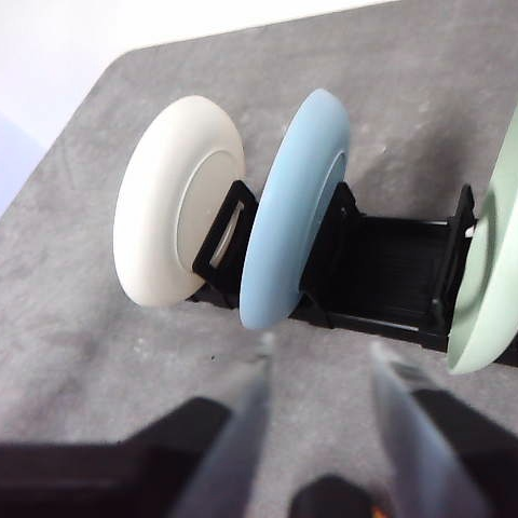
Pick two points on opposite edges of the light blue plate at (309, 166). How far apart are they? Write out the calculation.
Actual span: about 17.8 cm
Opposite edges: (251, 328), (334, 97)
Span in pixels = sqrt((334 - 251)^2 + (328 - 97)^2) = 245 px
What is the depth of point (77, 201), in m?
0.744
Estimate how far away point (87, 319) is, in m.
0.594
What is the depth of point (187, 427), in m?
0.083
